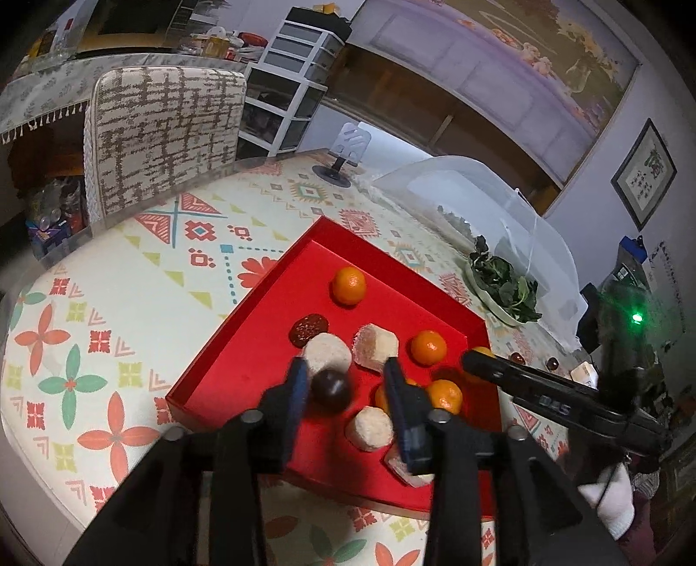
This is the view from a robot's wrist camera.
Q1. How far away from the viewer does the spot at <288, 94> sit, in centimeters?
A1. 104.4 cm

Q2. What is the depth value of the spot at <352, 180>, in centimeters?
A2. 51.8 cm

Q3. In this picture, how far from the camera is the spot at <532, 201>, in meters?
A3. 1.286 m

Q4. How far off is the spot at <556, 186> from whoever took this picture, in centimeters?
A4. 111.8 cm

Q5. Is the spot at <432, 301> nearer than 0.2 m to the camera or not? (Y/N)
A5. N

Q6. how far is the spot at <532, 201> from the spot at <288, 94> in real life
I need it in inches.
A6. 60.1 in

